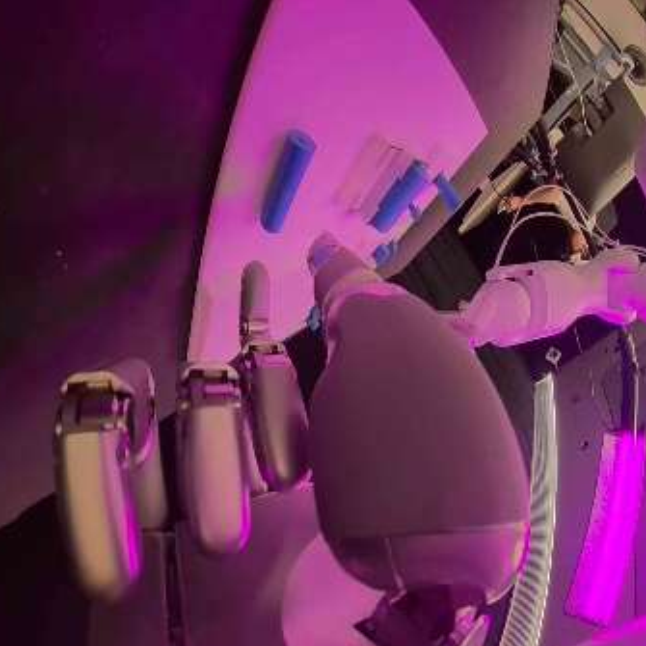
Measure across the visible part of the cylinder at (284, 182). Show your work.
Real size ≈ 4.8 cm
Edge pixels: (265, 228), (304, 135)
Size in the image = √((304 - 265)² + (228 - 135)²) = 101 px
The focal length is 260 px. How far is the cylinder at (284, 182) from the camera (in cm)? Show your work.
Depth = focal length × real size / size in the image = 260 × 4.8 / 101 = 12.4 cm
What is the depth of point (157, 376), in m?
0.228
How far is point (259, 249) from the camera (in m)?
0.181
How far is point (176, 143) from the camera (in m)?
0.087
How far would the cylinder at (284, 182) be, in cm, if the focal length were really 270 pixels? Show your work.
Depth = focal length × real size / size in the image = 270 × 4.8 / 101 = 12.8 cm
